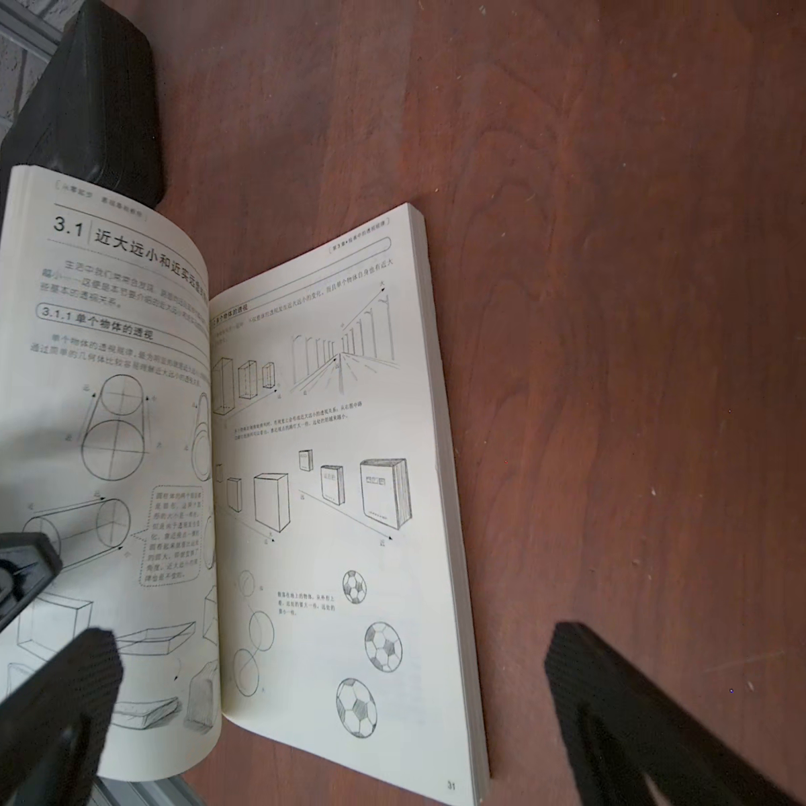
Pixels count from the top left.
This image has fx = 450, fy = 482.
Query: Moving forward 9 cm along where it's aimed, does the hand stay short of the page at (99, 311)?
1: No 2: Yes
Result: 2: Yes
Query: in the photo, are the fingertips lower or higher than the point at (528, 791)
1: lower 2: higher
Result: 2: higher
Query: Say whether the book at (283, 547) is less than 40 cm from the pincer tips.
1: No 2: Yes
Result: 2: Yes
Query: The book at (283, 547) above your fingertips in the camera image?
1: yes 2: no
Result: 1: yes
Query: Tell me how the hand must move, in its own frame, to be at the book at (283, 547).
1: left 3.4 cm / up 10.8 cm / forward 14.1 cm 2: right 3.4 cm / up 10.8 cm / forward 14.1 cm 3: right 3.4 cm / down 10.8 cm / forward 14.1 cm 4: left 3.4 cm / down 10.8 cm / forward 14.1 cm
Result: 4: left 3.4 cm / down 10.8 cm / forward 14.1 cm
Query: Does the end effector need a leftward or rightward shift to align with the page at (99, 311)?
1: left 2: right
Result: 1: left
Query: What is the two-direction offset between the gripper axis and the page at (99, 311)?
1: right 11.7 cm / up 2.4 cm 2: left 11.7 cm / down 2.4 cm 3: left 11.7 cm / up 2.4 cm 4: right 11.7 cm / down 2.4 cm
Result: 3: left 11.7 cm / up 2.4 cm
